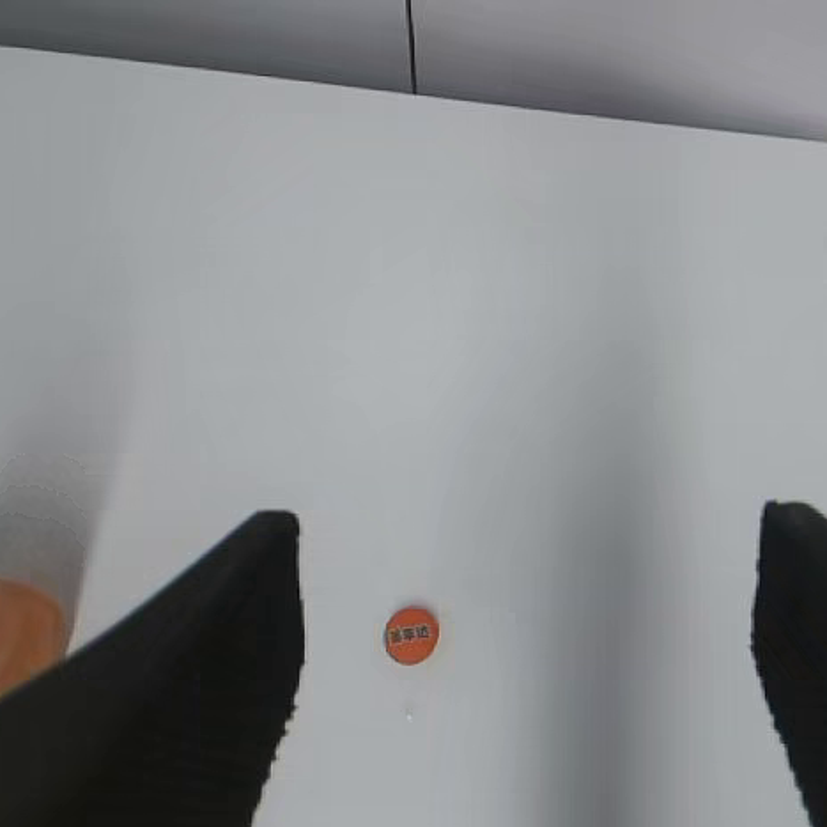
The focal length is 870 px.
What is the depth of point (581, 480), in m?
0.522
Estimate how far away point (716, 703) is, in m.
0.490
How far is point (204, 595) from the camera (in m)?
0.093
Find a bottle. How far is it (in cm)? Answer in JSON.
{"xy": [6, 643], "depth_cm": 43.0}
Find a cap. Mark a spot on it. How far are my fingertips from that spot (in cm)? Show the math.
Where the fingertips would meet: at (535, 575), depth ≈ 12.1 cm
Cap: at (411, 634), depth ≈ 48.6 cm
Forward = object depth − fingertip depth = 48.6 − 12.1 = 36.5 cm
Right of the fingertips ≈ -7.3 cm
Down from the fingertips ≈ 11.0 cm
Straight-line distance = √(forward² + right² + down²) = √(36.5² + (-7.3)² + 11.0²) = 38.8 cm
